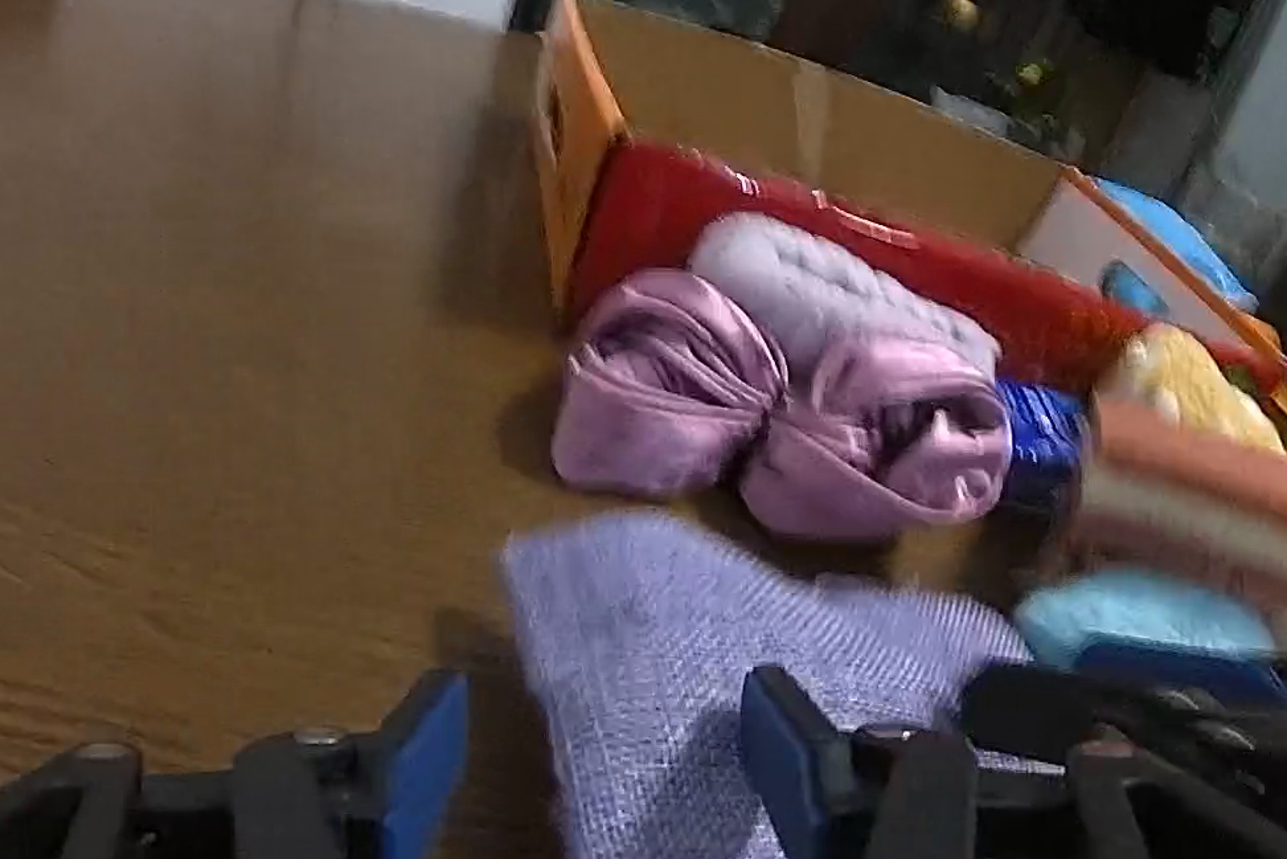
(1) With the pink satin scrunchie at (668, 387) as the destination, does the purple towel at (647, 620) travel closer to the camera or farther from the camera?
A. farther
B. closer
Solution: A
(2) Would the pink satin scrunchie at (668, 387) be too wide for fingers opened to 130 mm?
A. No
B. Yes
Solution: A
(3) Which direction on screen, down or up, brings the pink satin scrunchie at (668, 387) to the purple towel at (647, 620)?
A. up
B. down
Solution: B
